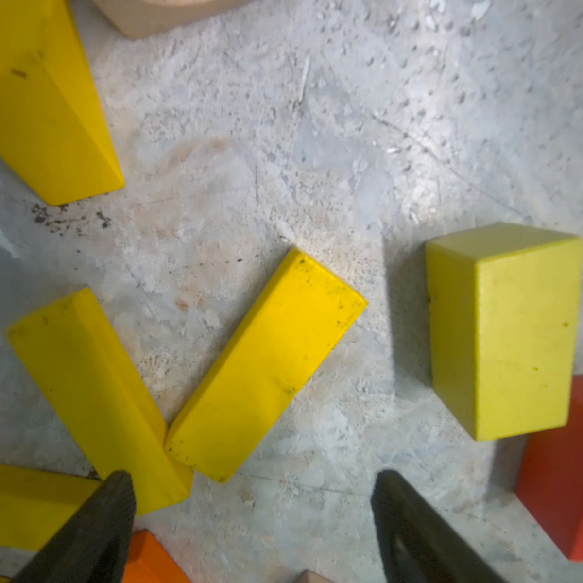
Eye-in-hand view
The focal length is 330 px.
The distance from the gripper fingertips to the yellow block at column 305, row 310 is what?
(A) 3 inches (B) 2 inches

(B)

whats the distance to the yellow bar at column 72, row 353 from the gripper fingers
(A) 5 inches (B) 3 inches (C) 17 inches (D) 9 inches

(B)

